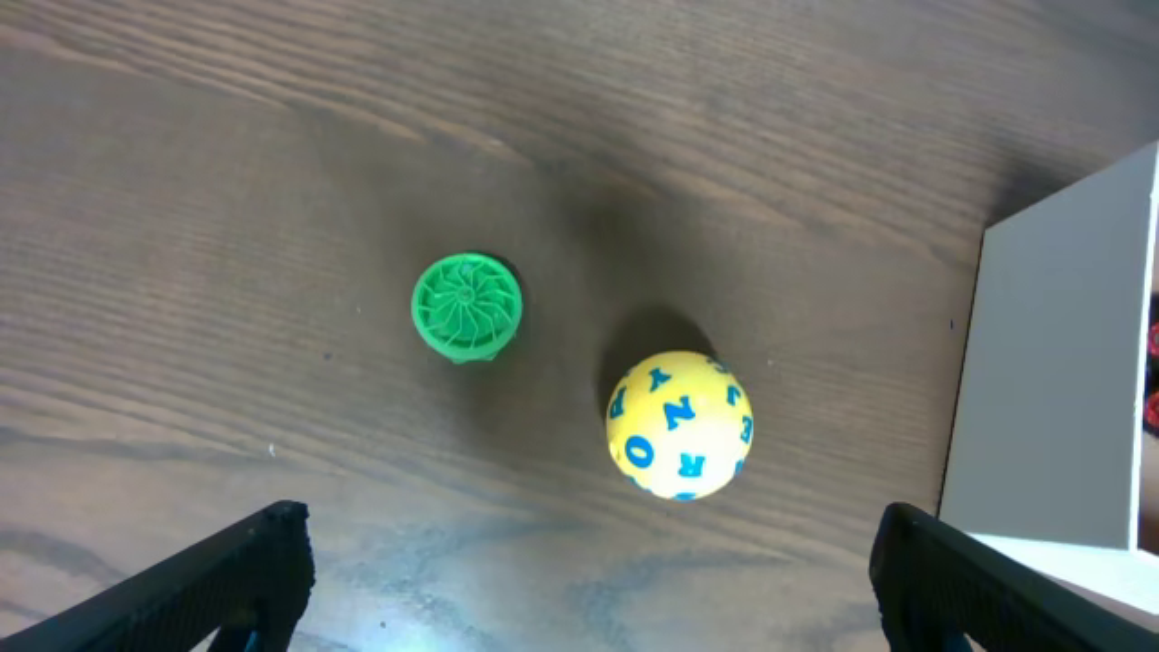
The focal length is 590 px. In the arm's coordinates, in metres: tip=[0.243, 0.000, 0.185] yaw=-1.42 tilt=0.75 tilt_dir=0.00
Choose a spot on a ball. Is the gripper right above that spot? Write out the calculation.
Ball: at (680, 422)
Spot straight below the gripper: (522, 510)
Offset right in the image ≈ 0.059 m
Offset up in the image ≈ 0.036 m
Image right, in the arm's axes = (cos(yaw), sin(yaw)) = (cos(-1.42), sin(-1.42)) = (0.150, -0.989)
Image up, in the arm's axes = (-sin(yaw), cos(yaw)) = (0.989, 0.150)
Move = offset right × image right + offset up × image up = 0.059 × (0.150, -0.989) + 0.036 × (0.989, 0.150) = (0.044, -0.053) m
Target = tip + move = (0.243, 0.000) + (0.044, -0.053) = (0.287, -0.053) m
Length of the move = √(0.044² + (-0.053)²) = 0.069 m
Lined up (within 0.02 m)? 0.069 ≥ 0.02, so no
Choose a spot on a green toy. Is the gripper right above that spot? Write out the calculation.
Green toy: at (468, 306)
Spot straight below the gripper: (522, 510)
Offset right in the image ≈ -0.031 m
Offset up in the image ≈ 0.092 m
Image right, in the arm's axes = (cos(yaw), sin(yaw)) = (cos(-1.42), sin(-1.42)) = (0.150, -0.989)
Image up, in the arm's axes = (-sin(yaw), cos(yaw)) = (0.989, 0.150)
Move = offset right × image right + offset up × image up = -0.031 × (0.150, -0.989) + 0.092 × (0.989, 0.150) = (0.086, 0.044) m
Target = tip + move = (0.243, 0.000) + (0.086, 0.044) = (0.329, 0.044) m
Length of the move = √(0.086² + 0.044²) = 0.097 m
Lined up (within 0.02 m)? 0.097 ≥ 0.02, so no
